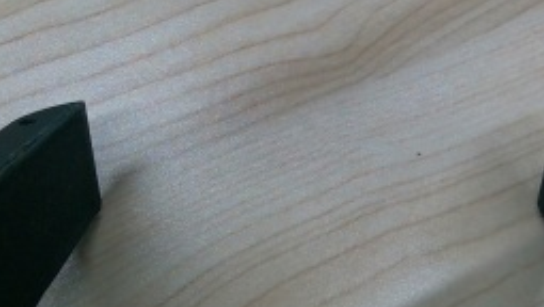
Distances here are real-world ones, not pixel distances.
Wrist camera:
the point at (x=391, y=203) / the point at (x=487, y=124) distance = 4.1 cm.
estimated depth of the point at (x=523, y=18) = 15.7 cm.
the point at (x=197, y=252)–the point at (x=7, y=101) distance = 7.5 cm.
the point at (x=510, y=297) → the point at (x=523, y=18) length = 9.5 cm.
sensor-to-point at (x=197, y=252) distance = 13.1 cm.
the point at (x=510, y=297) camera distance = 12.7 cm.
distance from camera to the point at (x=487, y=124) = 14.2 cm.
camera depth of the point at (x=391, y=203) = 13.5 cm.
